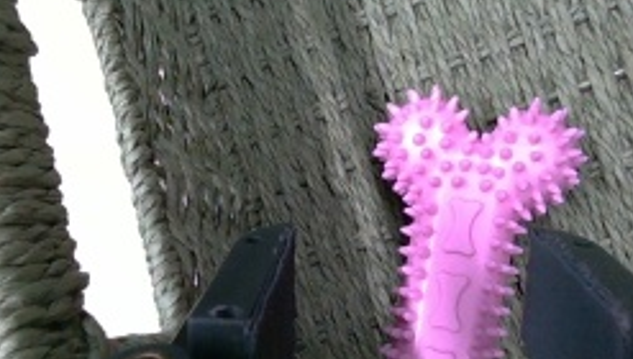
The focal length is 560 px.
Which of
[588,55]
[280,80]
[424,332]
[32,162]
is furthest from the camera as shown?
[280,80]

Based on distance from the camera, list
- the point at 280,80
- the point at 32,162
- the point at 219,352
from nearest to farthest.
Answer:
the point at 219,352
the point at 32,162
the point at 280,80

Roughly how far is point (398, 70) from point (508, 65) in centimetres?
3.6

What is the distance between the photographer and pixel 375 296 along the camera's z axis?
17.9 centimetres

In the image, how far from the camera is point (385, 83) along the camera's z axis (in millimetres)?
190

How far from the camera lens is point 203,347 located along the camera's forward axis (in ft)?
0.229

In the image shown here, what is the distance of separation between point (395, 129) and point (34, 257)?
4.08 inches

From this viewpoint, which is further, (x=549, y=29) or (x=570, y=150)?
(x=549, y=29)

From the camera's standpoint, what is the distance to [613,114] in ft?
0.554

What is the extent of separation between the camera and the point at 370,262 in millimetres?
181

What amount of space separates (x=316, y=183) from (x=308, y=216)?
1.2 centimetres

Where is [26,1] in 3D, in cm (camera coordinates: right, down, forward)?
(-11.6, -7.1, 23.9)

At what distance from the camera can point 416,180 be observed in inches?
6.13

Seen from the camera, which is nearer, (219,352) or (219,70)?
(219,352)

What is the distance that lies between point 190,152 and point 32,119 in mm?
72

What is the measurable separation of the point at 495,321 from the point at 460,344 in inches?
0.49

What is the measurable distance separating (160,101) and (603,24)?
0.449 feet

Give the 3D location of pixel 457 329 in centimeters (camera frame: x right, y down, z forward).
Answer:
(3.7, 4.0, 14.2)

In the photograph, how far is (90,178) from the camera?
0.719 feet

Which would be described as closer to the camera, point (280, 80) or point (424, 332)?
point (424, 332)

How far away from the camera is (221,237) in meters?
0.160

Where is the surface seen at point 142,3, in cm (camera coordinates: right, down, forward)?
(-5.0, -5.1, 17.0)

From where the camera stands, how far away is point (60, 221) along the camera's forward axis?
92 mm
